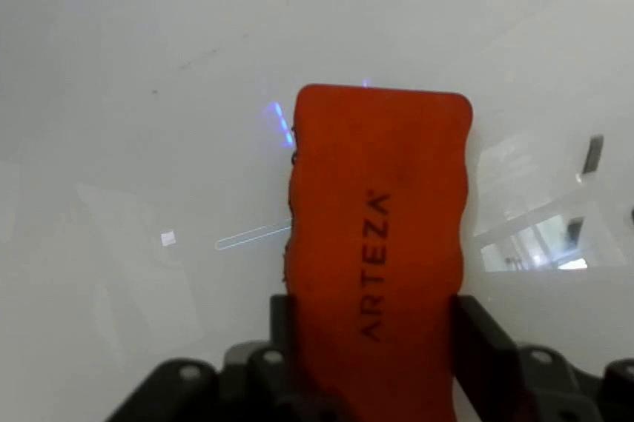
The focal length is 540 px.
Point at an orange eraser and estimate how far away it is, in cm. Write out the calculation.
Location: (380, 178)
Edge pixels: (285, 262), (462, 270)
Apparent size = sqrt((462 - 285)^2 + (270 - 262)^2) = 177 px
Real size ≈ 5.3 cm
Distance from the camera = focal length * real size / apparent size = 540 * 5.3 / 177 = 16.2 cm
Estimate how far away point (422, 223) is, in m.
0.165
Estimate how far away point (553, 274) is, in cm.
19.3
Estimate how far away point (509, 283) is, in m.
0.197
